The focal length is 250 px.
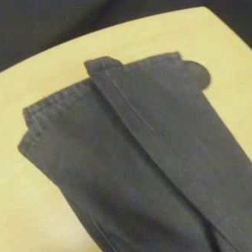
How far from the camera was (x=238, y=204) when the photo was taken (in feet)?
0.90

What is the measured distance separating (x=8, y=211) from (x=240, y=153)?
33.2 centimetres

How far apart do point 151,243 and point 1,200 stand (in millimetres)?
205

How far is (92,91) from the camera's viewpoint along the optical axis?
0.34 m

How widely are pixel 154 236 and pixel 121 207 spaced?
0.06 metres

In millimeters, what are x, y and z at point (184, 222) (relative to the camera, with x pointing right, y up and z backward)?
(67, -132, -263)

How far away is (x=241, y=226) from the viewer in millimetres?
258

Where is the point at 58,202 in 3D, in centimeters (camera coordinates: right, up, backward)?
(-8.9, -10.0, -28.1)

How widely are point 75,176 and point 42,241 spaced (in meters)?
0.10

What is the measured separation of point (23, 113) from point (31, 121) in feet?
0.07

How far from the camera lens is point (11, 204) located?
0.899 feet

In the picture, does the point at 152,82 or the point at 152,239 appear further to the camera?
the point at 152,82

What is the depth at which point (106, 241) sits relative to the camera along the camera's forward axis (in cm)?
25.7

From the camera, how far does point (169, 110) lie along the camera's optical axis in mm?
331

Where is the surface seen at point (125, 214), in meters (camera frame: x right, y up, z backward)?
(-0.005, -0.116, -0.268)

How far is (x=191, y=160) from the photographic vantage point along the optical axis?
11.62 inches

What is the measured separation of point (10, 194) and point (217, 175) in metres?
0.28

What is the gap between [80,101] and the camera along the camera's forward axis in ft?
1.11

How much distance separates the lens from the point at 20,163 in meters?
0.30

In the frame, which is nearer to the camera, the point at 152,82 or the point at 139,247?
the point at 139,247
